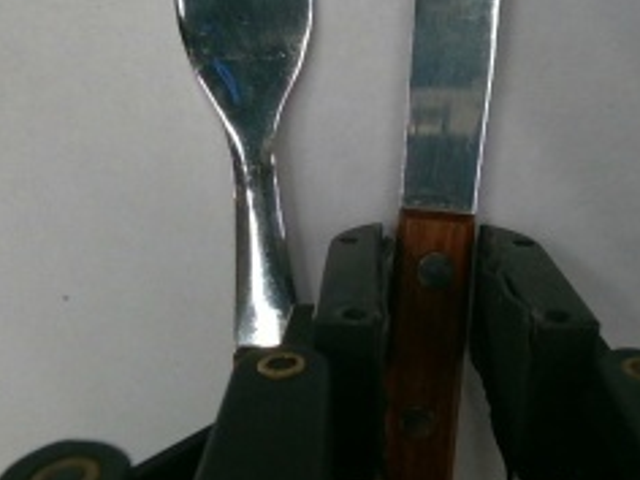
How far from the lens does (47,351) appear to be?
11.3cm

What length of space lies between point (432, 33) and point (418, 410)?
0.063 metres

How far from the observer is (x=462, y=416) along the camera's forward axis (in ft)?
0.305

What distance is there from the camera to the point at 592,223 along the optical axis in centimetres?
10.1

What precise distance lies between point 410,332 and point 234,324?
0.036m

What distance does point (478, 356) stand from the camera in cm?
8.6

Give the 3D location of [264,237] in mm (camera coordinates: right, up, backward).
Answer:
(-10, 1, -106)

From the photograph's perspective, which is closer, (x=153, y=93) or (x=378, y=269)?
(x=378, y=269)

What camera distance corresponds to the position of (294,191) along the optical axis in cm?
10.6

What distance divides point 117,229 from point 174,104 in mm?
25

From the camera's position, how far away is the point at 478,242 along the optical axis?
0.289ft

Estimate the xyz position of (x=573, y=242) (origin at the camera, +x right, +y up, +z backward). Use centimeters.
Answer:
(4.5, 0.0, -10.2)

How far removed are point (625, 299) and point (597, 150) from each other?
28 mm

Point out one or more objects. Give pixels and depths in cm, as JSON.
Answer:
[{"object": "knife", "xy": [435, 310], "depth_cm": 8.7}, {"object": "fork", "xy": [250, 107], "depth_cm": 10.3}]

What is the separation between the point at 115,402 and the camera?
11.3 centimetres

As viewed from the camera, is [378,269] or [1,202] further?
[1,202]

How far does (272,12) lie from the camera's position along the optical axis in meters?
0.101
